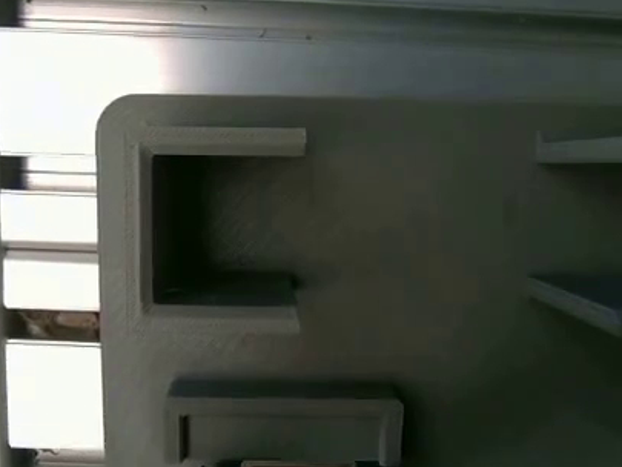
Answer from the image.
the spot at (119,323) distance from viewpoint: 15.1 centimetres
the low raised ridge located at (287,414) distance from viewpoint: 14.8 centimetres
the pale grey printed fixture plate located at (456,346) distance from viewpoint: 16.1 centimetres
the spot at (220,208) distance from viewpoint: 15.0 centimetres
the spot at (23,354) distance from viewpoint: 15.7 centimetres
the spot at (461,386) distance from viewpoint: 16.2 centimetres
